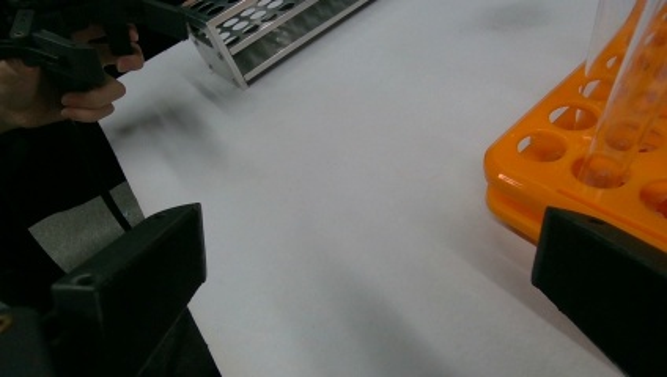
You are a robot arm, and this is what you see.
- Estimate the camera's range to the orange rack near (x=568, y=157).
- ~13.3 cm
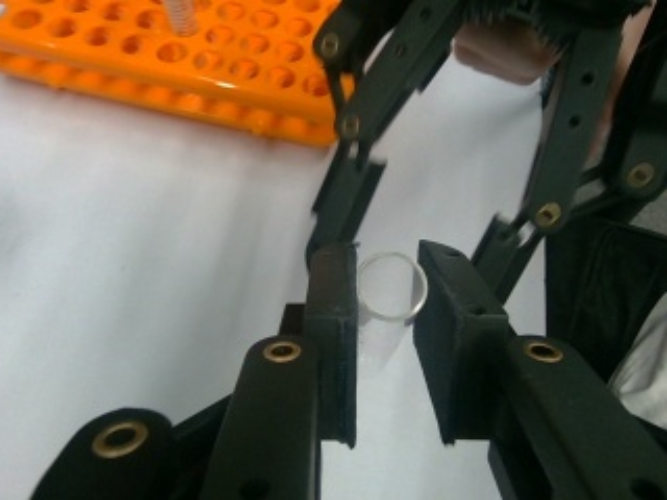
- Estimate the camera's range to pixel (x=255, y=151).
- ~30.6 cm
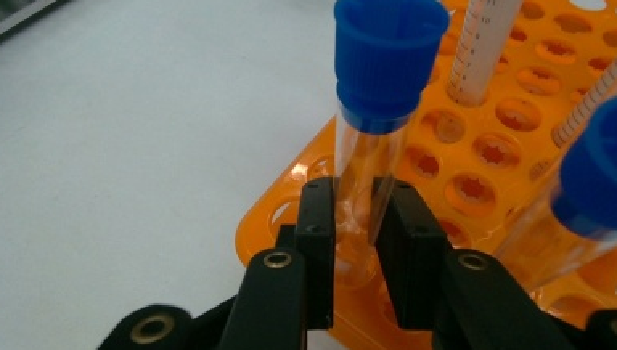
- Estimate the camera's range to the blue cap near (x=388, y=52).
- ~4.0 cm
